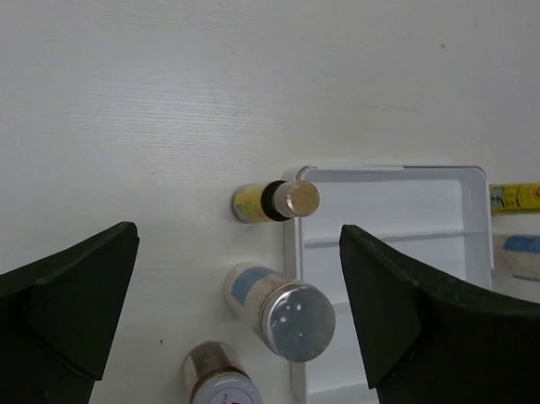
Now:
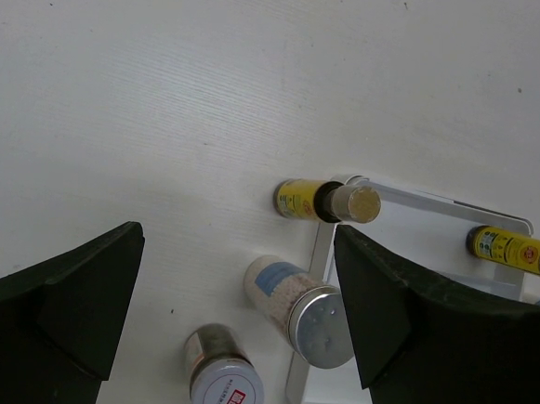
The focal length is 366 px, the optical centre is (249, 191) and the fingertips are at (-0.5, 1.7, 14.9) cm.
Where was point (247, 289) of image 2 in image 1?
[228, 301]
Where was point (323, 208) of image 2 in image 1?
[273, 208]
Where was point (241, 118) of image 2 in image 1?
[181, 140]
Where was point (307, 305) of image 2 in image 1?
[273, 306]
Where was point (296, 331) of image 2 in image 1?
[269, 333]
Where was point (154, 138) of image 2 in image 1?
[100, 180]
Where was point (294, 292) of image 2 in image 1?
[261, 296]
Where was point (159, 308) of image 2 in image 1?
[148, 341]
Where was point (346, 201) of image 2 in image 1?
[285, 199]
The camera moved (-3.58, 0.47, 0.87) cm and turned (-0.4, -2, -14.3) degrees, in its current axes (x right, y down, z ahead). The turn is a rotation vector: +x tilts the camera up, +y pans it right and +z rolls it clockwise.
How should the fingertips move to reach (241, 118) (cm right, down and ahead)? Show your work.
In image 1: (181, 140)
Lens distortion: small
Without the rotation = (181, 140) rotated by (0.4, 2, 14.3) degrees = (209, 124)
Shift in x = 209 − 241 = -32 px
Pixels from centre = 209 − 249 = -40 px
Depth = (focal length × move right − pixels from centre × move ahead) / shift = (366 × (-3.58) − (-40) × 0.87) / (-32) = (-1310.28 − (-34.8)) / (-32) = -1275.48 / (-32) = 39.9 cm
Right of the camera = (x − centre x) × depth / focal length = (241 − 249) × 39.9 / 366 = -0.9 cm
Down from the camera = (y − centre y) × depth / focal length = (118 − 191) × 39.9 / 366 = -8.0 cm
Offset = (right, down, depth) − fingertips = (-0.9, -8.0, 39.9) − (-0.5, 1.7, 14.9) = (-0.4, -9.7, 25.0) cm
Between the fingers? no
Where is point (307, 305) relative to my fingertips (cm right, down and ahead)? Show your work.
In image 1: (273, 306)
Lens distortion: small
Without the rotation = (273, 306) rotated by (0.4, 2, 14.3) degrees = (257, 307)
Shift in x = 257 − 307 = -50 px
Pixels from centre = 257 − 249 = 8 px
Depth = (focal length × move right − pixels from centre × move ahead) / shift = (366 × (-3.58) − 8 × 0.87) / (-50) = (-1310.28 − 6.96) / (-50) = -1317.24 / (-50) = 26.3 cm
Right of the camera = (x − centre x) × depth / focal length = (307 − 249) × 26.3 / 366 = 4.2 cm
Down from the camera = (y − centre y) × depth / focal length = (305 − 191) × 26.3 / 366 = 8.2 cm
Offset = (right, down, depth) − fingertips = (4.2, 8.2, 26.3) − (-0.5, 1.7, 14.9) = (4.7, 6.5, 11.4) cm
Between the fingers? no
